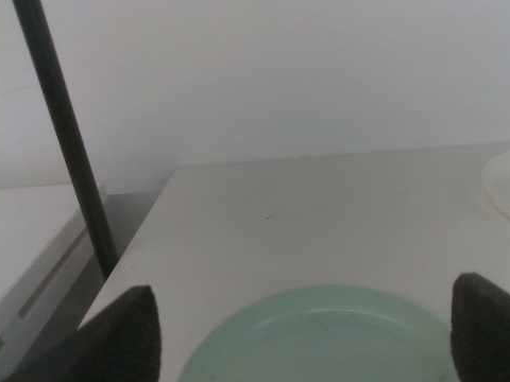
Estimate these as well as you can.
Prompt: What is the projected distance from the fingertips to the dark upright pole at <66, 138> along the approach direction in inches?
Response: 11.7 inches.

Prompt: How far would the fingers have to move in a straight line to touch the mint green bowl at <320, 340> in inches?
Response: 9.2 inches.

Prompt: Which way is the dark upright pole at <66, 138> from the gripper, left or right?
Response: Left.

